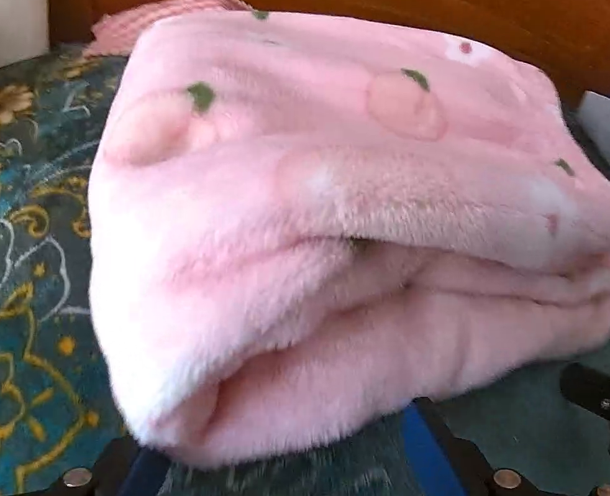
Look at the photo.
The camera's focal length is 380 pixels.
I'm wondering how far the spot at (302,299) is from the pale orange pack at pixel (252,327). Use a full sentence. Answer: I don't see any pale orange pack in this image.
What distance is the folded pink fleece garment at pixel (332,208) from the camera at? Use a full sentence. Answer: Looking through the camera, the folded pink fleece garment at pixel (332,208) is about 3.0 inches away.
